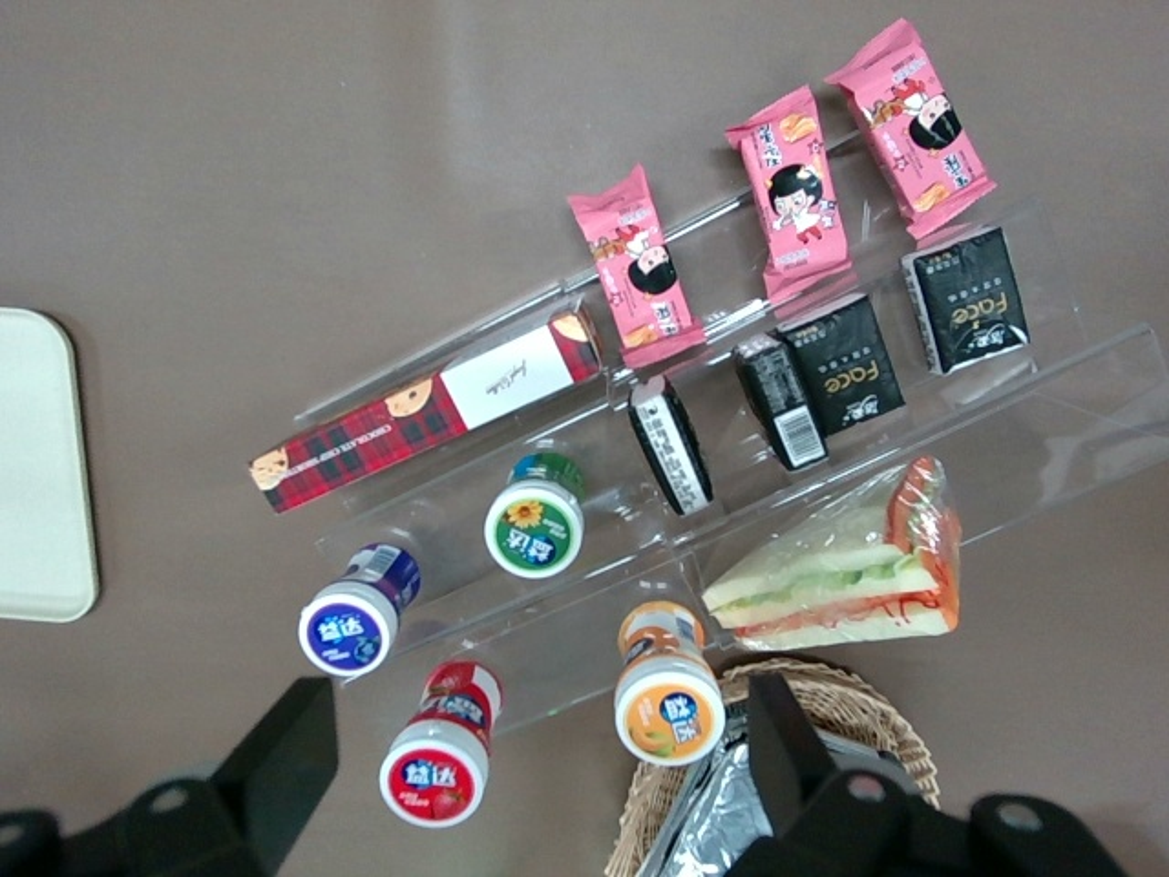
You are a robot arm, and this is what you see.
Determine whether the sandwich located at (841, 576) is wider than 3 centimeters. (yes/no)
Yes.
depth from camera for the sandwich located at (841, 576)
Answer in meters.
0.331 meters.
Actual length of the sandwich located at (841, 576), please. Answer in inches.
5.5 inches.
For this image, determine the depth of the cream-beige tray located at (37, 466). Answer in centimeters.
57.8 centimeters.
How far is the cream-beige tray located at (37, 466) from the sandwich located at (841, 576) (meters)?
0.630 meters.
